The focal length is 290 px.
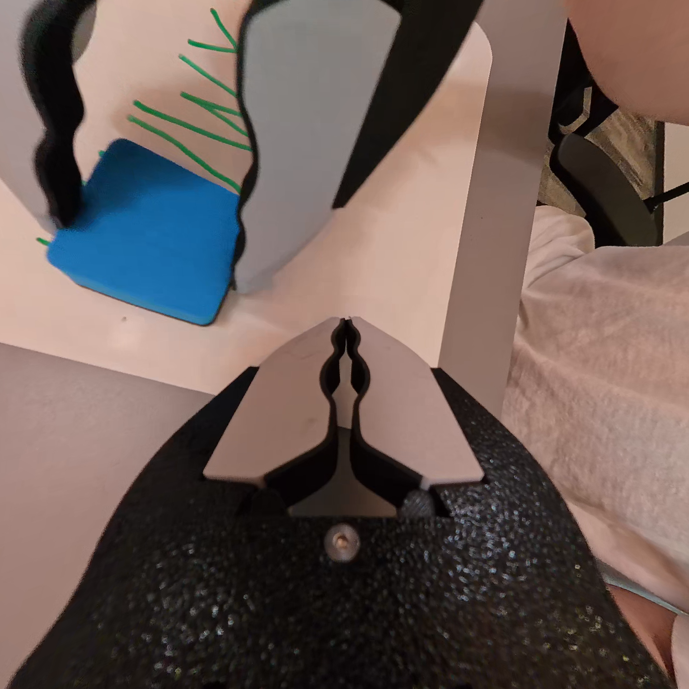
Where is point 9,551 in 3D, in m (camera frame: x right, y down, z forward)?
(-0.105, 0.065, 0.091)

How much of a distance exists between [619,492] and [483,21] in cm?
37.6

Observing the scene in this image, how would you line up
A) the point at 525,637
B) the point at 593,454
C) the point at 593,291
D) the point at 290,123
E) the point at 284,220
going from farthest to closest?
the point at 593,291
the point at 593,454
the point at 284,220
the point at 290,123
the point at 525,637

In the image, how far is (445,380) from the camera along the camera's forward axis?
0.089 m

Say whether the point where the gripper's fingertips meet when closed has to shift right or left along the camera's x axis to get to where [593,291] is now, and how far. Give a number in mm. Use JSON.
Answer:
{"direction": "right", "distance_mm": 213}

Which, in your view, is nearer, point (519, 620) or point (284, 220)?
point (519, 620)

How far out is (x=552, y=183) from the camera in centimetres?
165.1

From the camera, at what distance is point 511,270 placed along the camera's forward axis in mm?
214

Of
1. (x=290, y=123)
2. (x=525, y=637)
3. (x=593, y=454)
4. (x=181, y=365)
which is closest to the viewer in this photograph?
(x=525, y=637)

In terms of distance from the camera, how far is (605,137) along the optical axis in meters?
2.117

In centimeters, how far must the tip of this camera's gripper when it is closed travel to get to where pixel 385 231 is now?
6.5

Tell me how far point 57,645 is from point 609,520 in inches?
12.16

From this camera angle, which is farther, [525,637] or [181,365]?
[181,365]

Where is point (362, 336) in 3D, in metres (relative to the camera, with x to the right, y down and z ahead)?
(0.007, -0.003, 0.110)

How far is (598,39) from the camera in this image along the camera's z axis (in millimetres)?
202

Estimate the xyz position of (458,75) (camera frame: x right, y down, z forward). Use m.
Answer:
(0.084, -0.198, 0.213)

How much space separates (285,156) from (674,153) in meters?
3.888

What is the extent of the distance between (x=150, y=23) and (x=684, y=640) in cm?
44.7

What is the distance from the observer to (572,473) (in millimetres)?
229

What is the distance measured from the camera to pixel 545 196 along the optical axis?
5.259ft

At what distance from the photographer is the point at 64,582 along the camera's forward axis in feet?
0.311

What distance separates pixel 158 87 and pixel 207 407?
0.142m

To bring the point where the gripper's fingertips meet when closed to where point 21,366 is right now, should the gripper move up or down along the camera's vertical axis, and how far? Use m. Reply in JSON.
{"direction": "down", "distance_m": 0.018}

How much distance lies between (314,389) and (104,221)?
0.085 m

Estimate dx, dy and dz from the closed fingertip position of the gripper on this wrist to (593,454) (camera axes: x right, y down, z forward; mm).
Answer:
(184, 91, 70)

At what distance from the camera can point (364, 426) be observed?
0.075 metres
